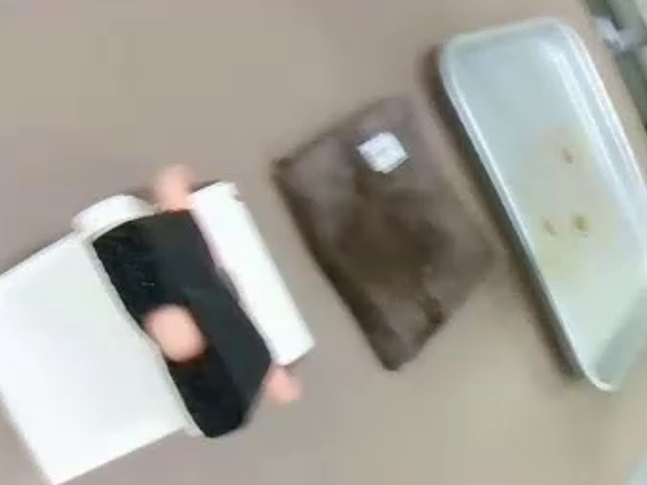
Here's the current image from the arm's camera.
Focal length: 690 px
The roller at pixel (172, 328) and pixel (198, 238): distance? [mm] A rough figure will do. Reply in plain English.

Around 66 mm.

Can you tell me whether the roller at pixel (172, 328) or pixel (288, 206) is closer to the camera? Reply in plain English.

That's the roller at pixel (172, 328).

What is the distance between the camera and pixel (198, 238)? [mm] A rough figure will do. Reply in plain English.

286 mm.

